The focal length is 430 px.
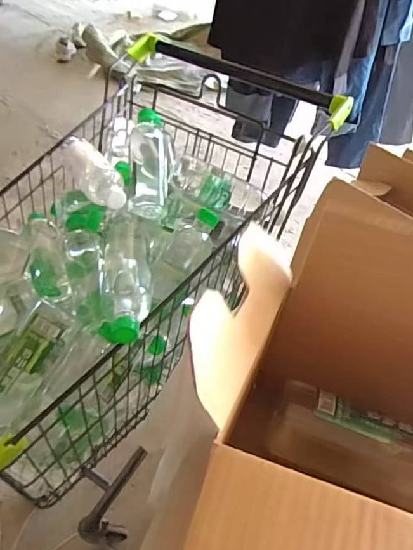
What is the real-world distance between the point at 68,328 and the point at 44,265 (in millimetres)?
182

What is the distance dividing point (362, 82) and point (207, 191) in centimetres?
110.0

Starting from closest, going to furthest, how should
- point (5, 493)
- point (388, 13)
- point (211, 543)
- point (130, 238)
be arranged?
point (211, 543)
point (130, 238)
point (5, 493)
point (388, 13)

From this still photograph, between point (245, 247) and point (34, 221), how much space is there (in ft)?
2.061

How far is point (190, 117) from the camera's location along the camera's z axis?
2.639 meters

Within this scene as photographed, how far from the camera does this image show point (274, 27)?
1469 mm

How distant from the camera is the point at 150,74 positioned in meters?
2.646

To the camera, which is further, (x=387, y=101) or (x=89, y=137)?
(x=387, y=101)

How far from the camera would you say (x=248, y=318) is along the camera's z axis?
24.6 cm

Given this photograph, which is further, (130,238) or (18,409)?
(130,238)

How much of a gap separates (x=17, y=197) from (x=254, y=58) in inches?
45.24

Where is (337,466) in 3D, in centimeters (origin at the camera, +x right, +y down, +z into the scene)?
(12.1, 17.6, 38.5)

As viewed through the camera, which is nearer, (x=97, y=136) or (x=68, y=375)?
(x=68, y=375)

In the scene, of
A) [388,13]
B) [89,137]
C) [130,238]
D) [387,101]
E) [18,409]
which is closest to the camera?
[18,409]

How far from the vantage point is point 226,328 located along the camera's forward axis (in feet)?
0.749

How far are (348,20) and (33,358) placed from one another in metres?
1.378

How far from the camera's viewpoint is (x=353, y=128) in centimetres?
170.3

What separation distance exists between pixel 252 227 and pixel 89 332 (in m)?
0.413

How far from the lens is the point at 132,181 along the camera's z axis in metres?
0.709

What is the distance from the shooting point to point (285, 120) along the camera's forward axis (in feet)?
6.047

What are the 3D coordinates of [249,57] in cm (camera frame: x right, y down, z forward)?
(15.7, -78.8, 156.0)

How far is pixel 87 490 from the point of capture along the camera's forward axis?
116.8 cm

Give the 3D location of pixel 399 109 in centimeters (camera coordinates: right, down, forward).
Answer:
(79.8, -68.5, 175.8)
